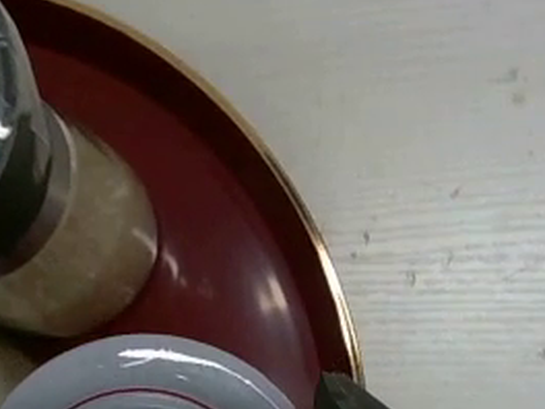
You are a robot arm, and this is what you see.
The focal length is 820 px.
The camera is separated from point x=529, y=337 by 10 inches.
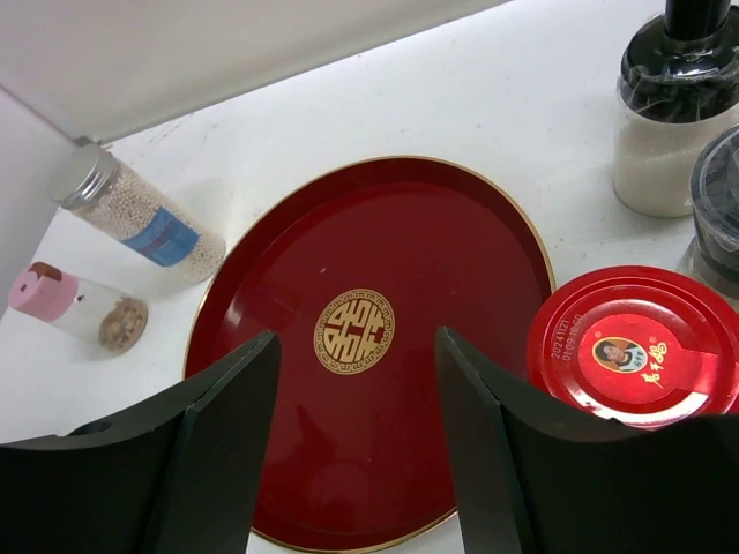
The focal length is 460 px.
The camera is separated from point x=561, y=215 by 13 inches.
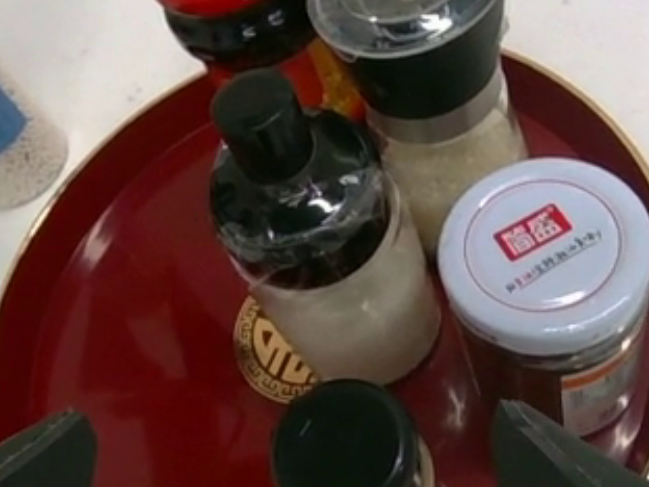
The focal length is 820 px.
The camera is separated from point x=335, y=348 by 12 inches.
